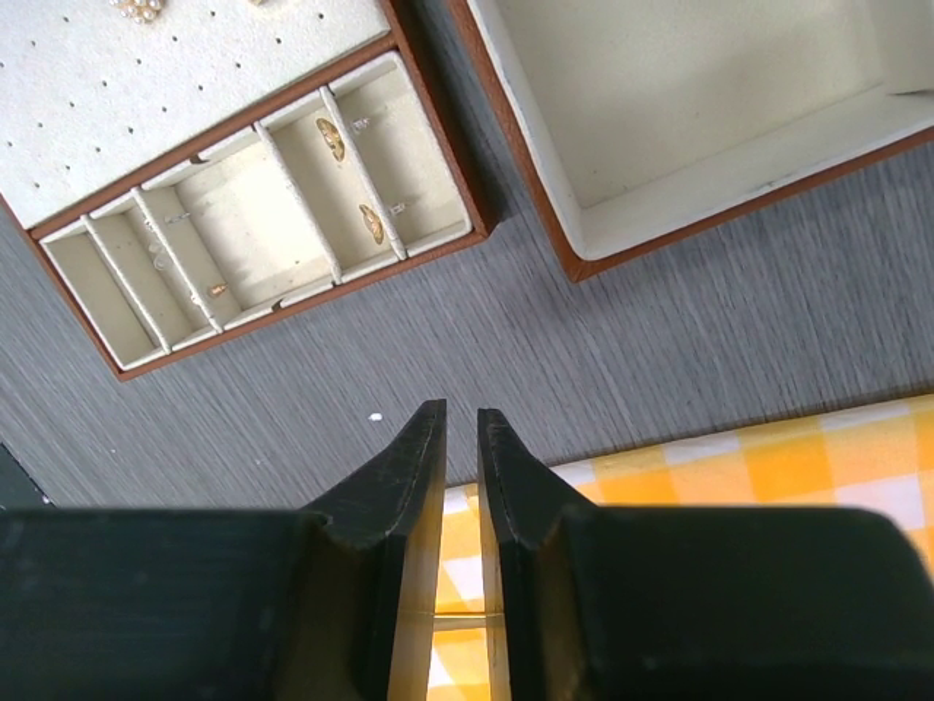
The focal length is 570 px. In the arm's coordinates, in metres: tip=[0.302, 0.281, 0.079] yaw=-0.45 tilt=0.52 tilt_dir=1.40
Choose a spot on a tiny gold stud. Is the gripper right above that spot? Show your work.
Tiny gold stud: pixel (374, 225)
Where the gripper would land: (489, 334)
Offset right in the picture ≈ -0.036 m
Offset up in the picture ≈ 0.042 m
Picture right, in the arm's axes = (cos(yaw), sin(yaw)) = (cos(-0.45), sin(-0.45)) = (0.900, -0.435)
Picture up, in the arm's axes = (-sin(yaw), cos(yaw)) = (0.435, 0.900)
Move = offset right × picture right + offset up × picture up = -0.036 × (0.900, -0.435) + 0.042 × (0.435, 0.900) = (-0.014, 0.053) m
New position = tip + move = (0.302, 0.281) + (-0.014, 0.053) = (0.288, 0.334) m
Length of the move = √((-0.014)² + 0.053²) = 0.055 m
Lined up (within 0.02 m)? 0.055 ≥ 0.02, so no
